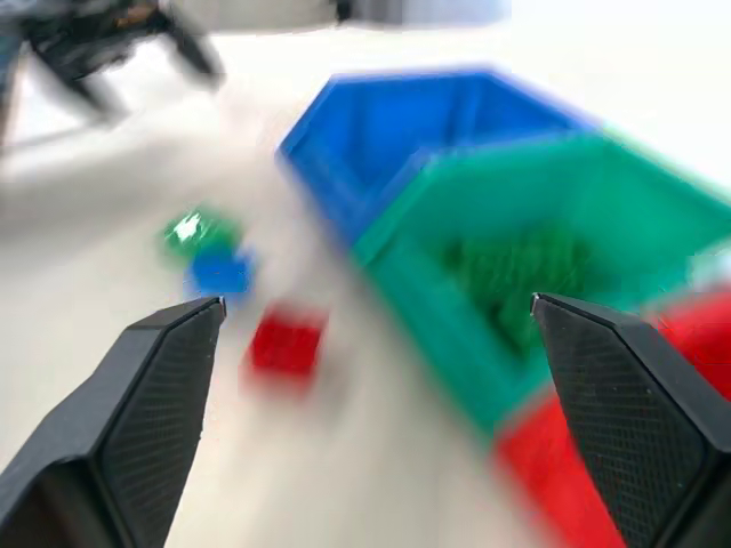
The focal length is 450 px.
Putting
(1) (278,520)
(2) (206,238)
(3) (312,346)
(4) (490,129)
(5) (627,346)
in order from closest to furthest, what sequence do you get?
(5) (627,346) < (1) (278,520) < (3) (312,346) < (2) (206,238) < (4) (490,129)

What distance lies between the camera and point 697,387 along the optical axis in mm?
63

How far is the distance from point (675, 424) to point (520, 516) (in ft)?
0.457

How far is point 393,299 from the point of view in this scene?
22.9 centimetres

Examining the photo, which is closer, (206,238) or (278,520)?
(278,520)

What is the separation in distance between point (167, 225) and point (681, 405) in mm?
297

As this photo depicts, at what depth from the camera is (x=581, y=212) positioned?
287 mm

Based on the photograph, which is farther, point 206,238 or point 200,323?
point 206,238

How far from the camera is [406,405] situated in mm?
210

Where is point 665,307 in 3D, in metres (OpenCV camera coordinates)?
(0.115, 0.014, 0.169)

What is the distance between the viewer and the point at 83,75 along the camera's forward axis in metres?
0.305

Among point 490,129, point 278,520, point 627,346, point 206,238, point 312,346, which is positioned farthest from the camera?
point 490,129

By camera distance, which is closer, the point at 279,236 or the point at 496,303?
the point at 496,303

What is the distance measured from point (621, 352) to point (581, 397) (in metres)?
0.016

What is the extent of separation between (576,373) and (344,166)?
0.271m

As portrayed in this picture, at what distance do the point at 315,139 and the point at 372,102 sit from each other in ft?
0.159

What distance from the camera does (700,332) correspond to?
6.49 inches

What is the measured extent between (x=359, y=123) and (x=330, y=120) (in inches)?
0.88

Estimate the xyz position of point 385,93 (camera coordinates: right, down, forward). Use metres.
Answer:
(0.018, -0.125, 0.318)

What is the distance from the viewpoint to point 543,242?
0.268 meters

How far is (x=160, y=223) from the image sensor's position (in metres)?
0.300

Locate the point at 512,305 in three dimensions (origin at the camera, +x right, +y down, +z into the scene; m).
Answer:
(0.081, 0.018, 0.241)

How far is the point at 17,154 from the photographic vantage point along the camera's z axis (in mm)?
353
